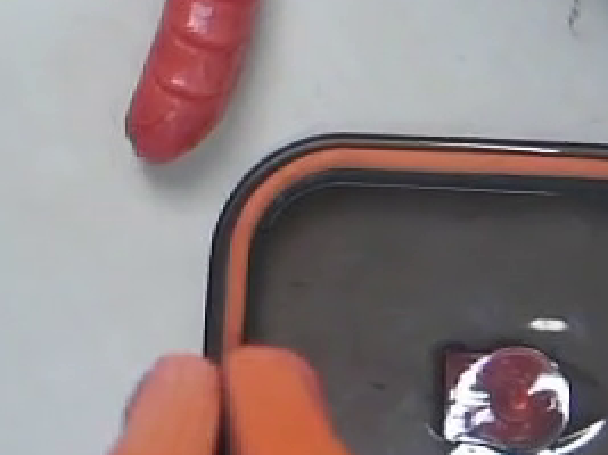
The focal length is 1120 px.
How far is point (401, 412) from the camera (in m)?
0.34
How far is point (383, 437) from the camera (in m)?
0.34
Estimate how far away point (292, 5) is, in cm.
35.9
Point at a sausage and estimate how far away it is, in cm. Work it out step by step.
Pixel: (208, 19)
Endpoints: (164, 4), (254, 27)
Size in pixels = sqrt((254 - 164)^2 + (27 - 4)^2) = 93 px
Real size: about 2.8 cm
Distance from the camera = focal length * real size / size in pixels = 1120 * 2.8 / 93 = 33.7 cm
